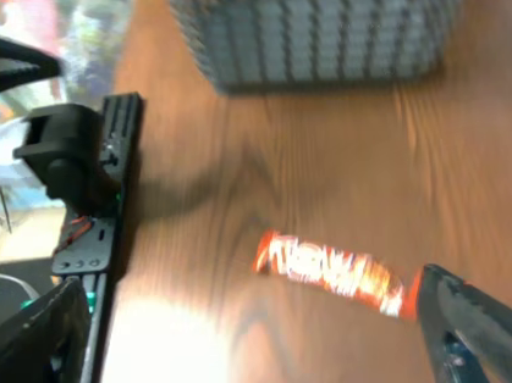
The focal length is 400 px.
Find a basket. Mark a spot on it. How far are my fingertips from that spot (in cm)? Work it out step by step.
Where the fingertips would meet: at (243, 307), depth ≈ 9.5 cm
Basket: at (306, 15), depth ≈ 47.2 cm
Ahead = object depth − fingertip depth = 47.2 − 9.5 = 37.7 cm
Right of the fingertips ≈ 7.4 cm
Down from the fingertips ≈ -21.0 cm
Straight-line distance = √(ahead² + right² + down²) = √(37.7² + 7.4² + (-21.0)²) = 43.8 cm
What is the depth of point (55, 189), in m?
0.427
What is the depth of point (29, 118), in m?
0.423
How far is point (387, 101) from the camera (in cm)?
57.9
